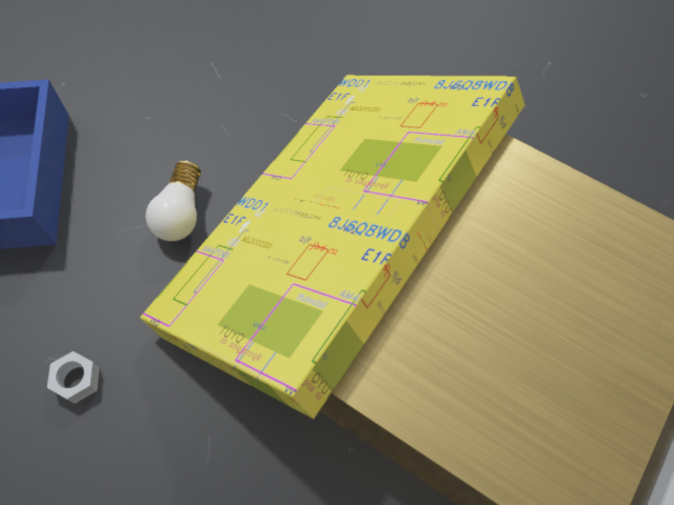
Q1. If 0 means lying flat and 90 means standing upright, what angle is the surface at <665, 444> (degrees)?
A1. 90

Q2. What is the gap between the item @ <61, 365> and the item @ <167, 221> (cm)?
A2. 6

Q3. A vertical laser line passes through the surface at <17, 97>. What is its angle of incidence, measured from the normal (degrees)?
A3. 90

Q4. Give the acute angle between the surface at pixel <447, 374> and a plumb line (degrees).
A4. 90

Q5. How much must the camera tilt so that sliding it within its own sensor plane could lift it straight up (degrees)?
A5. 64

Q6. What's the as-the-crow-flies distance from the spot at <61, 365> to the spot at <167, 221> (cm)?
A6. 7

